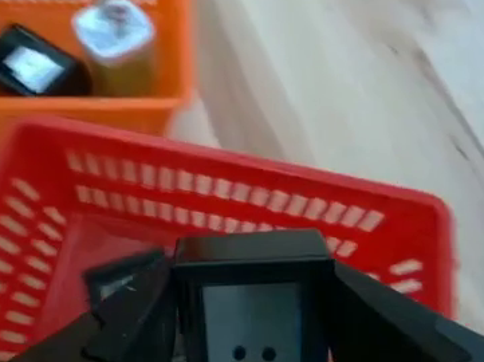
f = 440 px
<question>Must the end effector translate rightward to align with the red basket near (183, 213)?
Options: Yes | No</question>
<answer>No</answer>
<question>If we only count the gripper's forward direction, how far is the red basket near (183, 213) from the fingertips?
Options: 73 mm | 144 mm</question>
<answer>73 mm</answer>
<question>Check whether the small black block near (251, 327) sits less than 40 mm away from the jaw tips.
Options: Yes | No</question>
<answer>Yes</answer>
